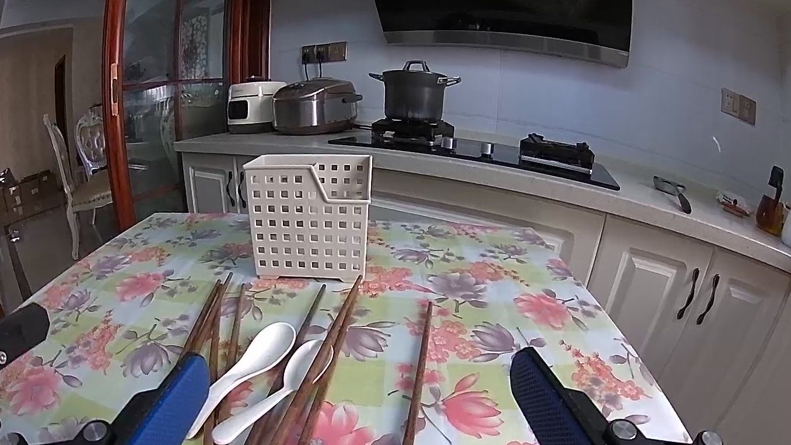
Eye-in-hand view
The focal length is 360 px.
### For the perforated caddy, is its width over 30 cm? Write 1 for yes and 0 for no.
0

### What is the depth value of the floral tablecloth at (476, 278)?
47.6 cm

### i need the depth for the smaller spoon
27.9 cm

